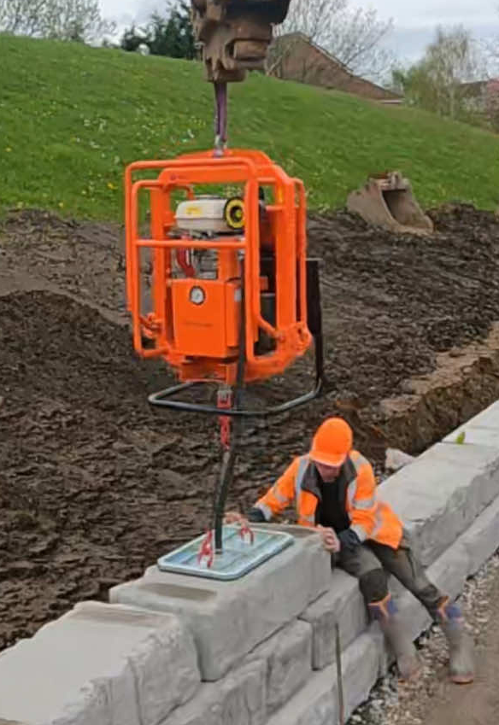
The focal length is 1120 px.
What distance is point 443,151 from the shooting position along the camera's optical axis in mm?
25014

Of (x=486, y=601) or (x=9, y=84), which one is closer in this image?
(x=486, y=601)

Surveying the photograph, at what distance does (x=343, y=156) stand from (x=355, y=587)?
52.2 feet

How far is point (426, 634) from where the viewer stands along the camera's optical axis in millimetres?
7031

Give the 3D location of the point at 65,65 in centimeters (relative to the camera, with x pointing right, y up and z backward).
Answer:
(-338, 547, -2095)

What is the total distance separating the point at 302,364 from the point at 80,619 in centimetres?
714

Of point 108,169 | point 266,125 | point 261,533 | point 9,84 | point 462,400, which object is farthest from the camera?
point 266,125

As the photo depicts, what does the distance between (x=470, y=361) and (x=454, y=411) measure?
1090 millimetres

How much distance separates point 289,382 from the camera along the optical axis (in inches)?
440

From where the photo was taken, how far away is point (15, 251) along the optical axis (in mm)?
11813

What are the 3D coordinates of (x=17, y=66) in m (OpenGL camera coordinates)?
(-3.97, 5.08, -19.55)

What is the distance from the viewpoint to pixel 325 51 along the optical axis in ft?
158

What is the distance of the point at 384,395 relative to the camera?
37.3 feet

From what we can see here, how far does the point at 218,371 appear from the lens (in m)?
5.19

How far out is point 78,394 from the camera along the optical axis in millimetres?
9211

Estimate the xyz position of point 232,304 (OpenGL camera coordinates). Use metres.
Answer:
(-0.07, 0.25, -4.88)

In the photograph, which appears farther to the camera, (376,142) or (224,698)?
(376,142)

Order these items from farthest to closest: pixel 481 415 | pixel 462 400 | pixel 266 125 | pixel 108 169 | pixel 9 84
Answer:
pixel 266 125 > pixel 9 84 > pixel 108 169 > pixel 462 400 > pixel 481 415

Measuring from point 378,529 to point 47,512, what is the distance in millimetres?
2349

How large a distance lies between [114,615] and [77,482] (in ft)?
10.3

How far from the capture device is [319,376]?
541 cm

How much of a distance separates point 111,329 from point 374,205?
8240 millimetres

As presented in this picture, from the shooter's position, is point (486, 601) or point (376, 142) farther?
point (376, 142)
